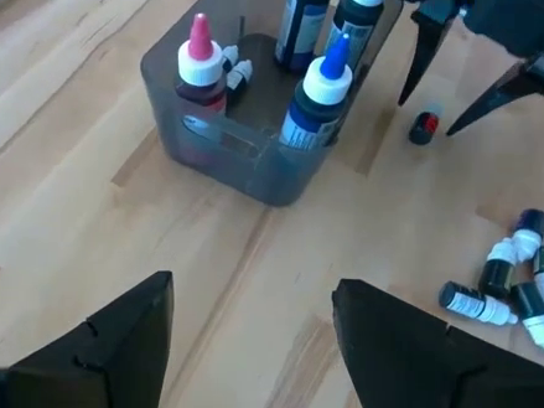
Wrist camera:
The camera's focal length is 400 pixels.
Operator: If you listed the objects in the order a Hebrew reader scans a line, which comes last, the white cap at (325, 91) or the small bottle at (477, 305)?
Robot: the white cap
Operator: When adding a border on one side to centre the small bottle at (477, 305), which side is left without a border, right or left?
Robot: left
